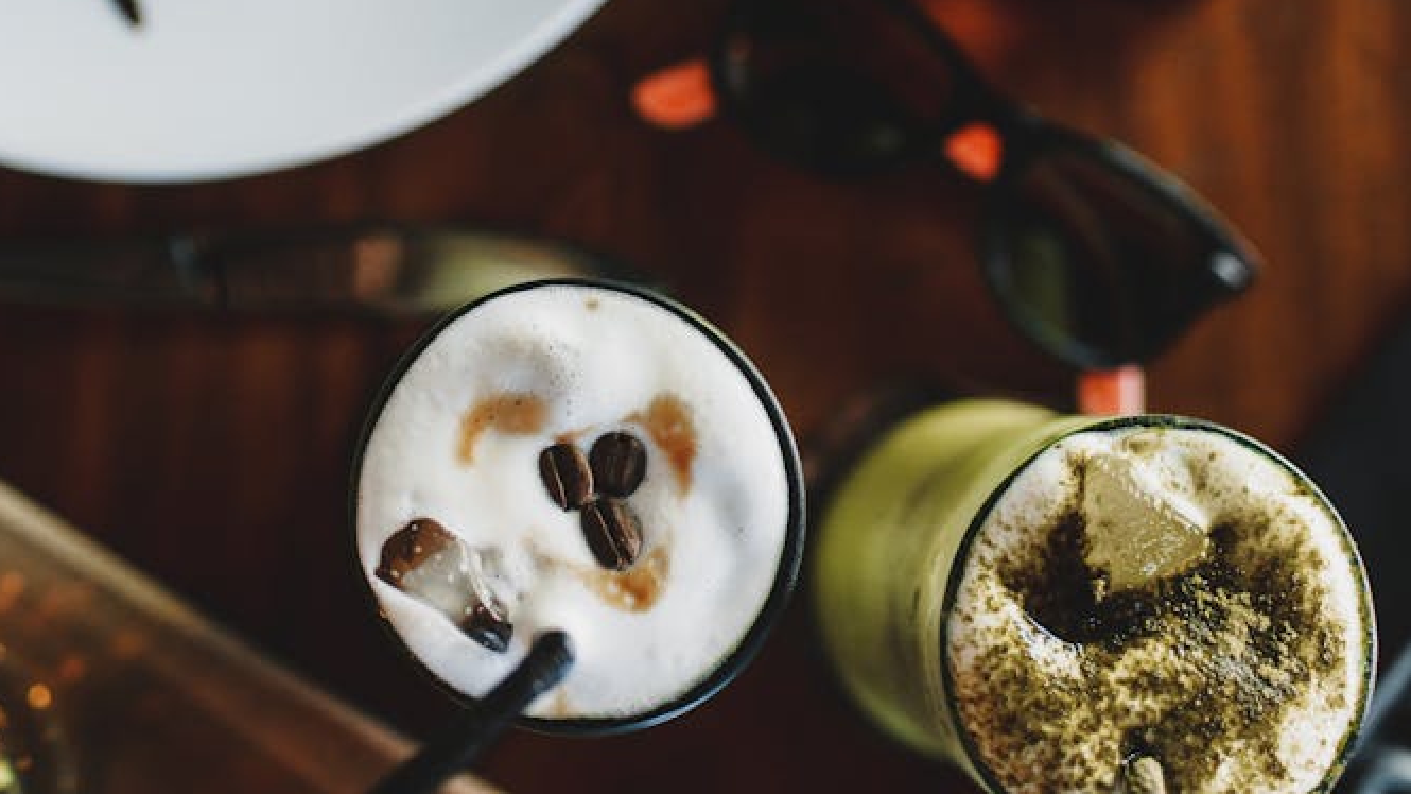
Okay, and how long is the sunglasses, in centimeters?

Around 13.2 centimeters, longest side.

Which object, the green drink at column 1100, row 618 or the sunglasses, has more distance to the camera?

My answer is the sunglasses.

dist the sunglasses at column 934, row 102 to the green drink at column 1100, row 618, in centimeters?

The distance is about 15.0 centimeters.

